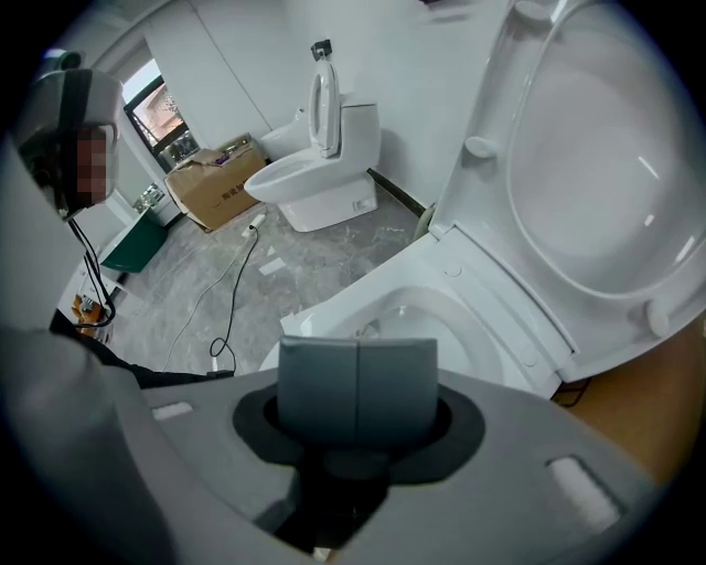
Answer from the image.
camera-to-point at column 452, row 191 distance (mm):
233
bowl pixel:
column 441, row 319
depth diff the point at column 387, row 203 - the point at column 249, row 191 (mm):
356
